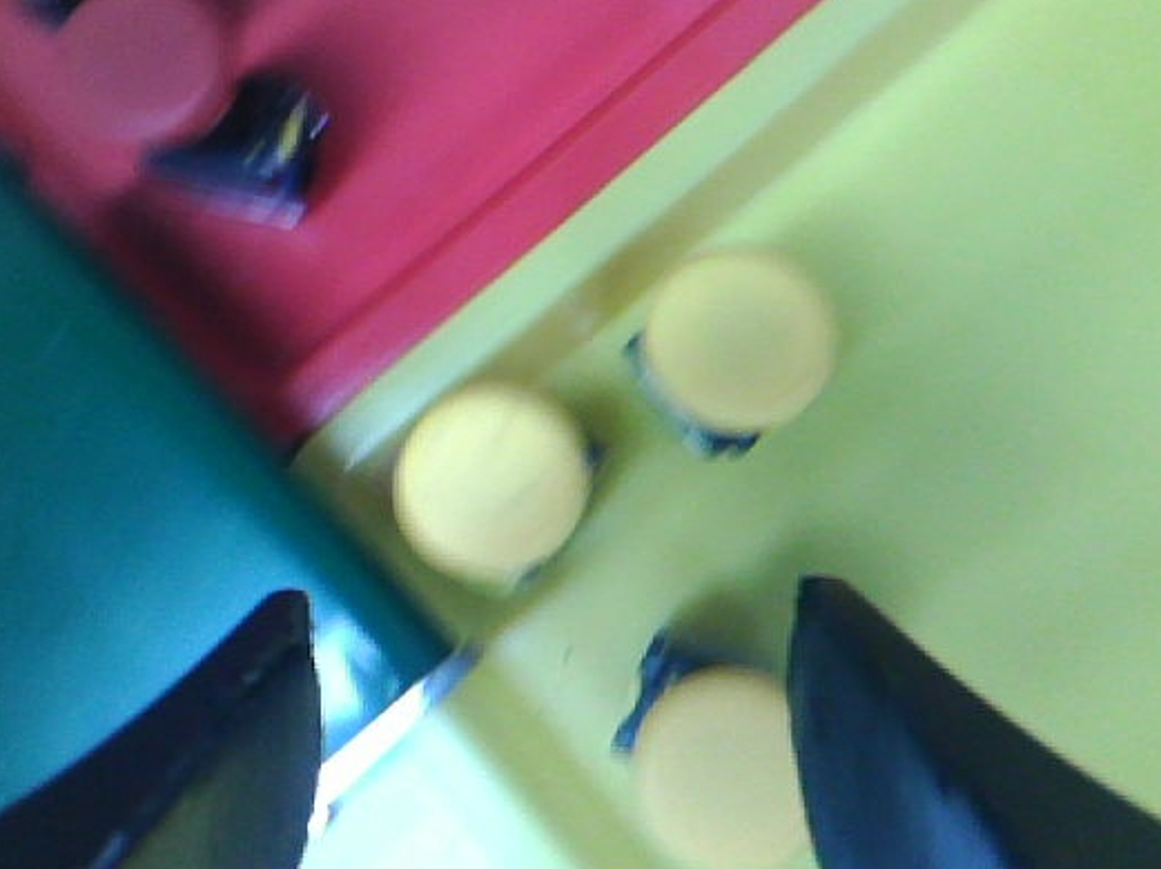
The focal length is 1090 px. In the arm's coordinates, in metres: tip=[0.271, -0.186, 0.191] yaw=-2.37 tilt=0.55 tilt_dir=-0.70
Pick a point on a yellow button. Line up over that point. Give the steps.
Yellow button: at (491, 473)
Spot straight below the gripper: (617, 612)
Error right in the image ≈ -0.022 m
Error up in the image ≈ 0.030 m
Image right, in the arm's axes = (cos(yaw), sin(yaw)) = (cos(-2.37), sin(-2.37)) = (-0.717, -0.697)
Image up, in the arm's axes = (-sin(yaw), cos(yaw)) = (0.697, -0.717)
Move = error right · image right + error up · image up = -0.022 · (-0.717, -0.697) + 0.030 · (0.697, -0.717) = (0.037, -0.006) m
Goal = tip + move = (0.271, -0.186) + (0.037, -0.006) = (0.308, -0.192) m
Length of the move = √(0.037² + (-0.006)²) = 0.037 m
Lined up before the move (within 0.02 m)? 0.037 ≥ 0.02, so no
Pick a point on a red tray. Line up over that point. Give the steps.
Red tray: at (504, 25)
Spot straight below the gripper: (617, 612)
Error right in the image ≈ -0.026 m
Error up in the image ≈ 0.160 m
Image right, in the arm's axes = (cos(yaw), sin(yaw)) = (cos(-2.37), sin(-2.37)) = (-0.717, -0.697)
Image up, in the arm's axes = (-sin(yaw), cos(yaw)) = (0.697, -0.717)
Move = error right · image right + error up · image up = -0.026 · (-0.717, -0.697) + 0.160 · (0.697, -0.717) = (0.130, -0.097) m
Goal = tip + move = (0.271, -0.186) + (0.130, -0.097) = (0.401, -0.283) m
Length of the move = √(0.130² + (-0.097)²) = 0.162 m
Lined up before the move (within 0.02 m)? 0.162 ≥ 0.02, so no
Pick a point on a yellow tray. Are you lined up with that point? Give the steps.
Yellow tray: at (1006, 143)
Spot straight below the gripper: (617, 612)
Error right in the image ≈ 0.108 m
Error up in the image ≈ 0.121 m
Image right, in the arm's axes = (cos(yaw), sin(yaw)) = (cos(-2.37), sin(-2.37)) = (-0.717, -0.697)
Image up, in the arm's axes = (-sin(yaw), cos(yaw)) = (0.697, -0.717)
Move = error right · image right + error up · image up = 0.108 · (-0.717, -0.697) + 0.121 · (0.697, -0.717) = (0.007, -0.162) m
Goal = tip + move = (0.271, -0.186) + (0.007, -0.162) = (0.278, -0.348) m
Length of the move = √(0.007² + (-0.162)²) = 0.162 m
Lined up (within 0.02 m)? 0.162 ≥ 0.02, so no
